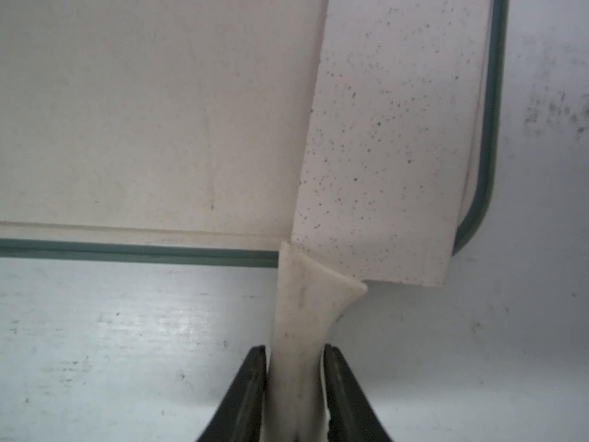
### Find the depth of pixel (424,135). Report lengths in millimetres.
99

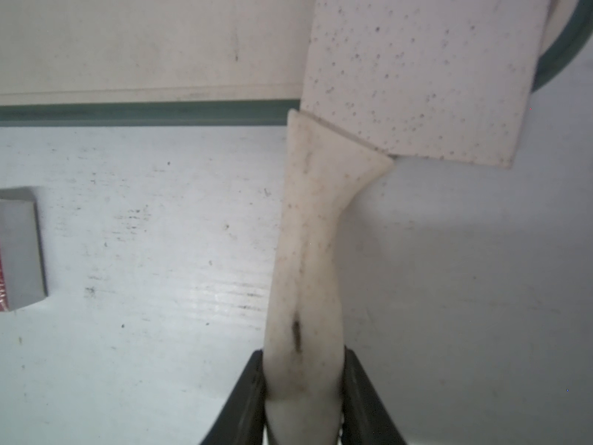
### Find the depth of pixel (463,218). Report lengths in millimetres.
90

